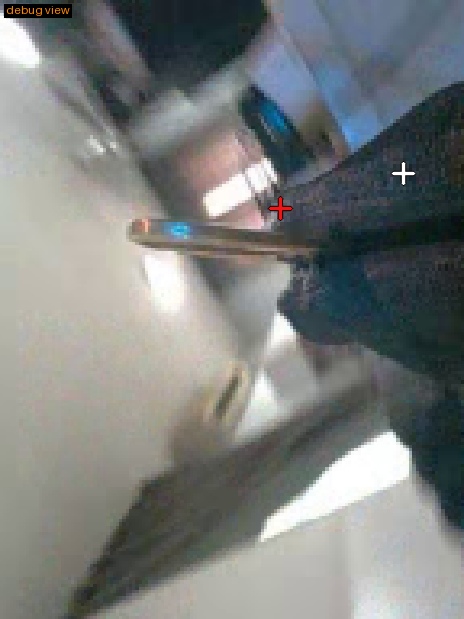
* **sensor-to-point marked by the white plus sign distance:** 6.2 cm
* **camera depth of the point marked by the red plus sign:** 8.4 cm
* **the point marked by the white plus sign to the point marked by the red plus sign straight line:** 2.5 cm
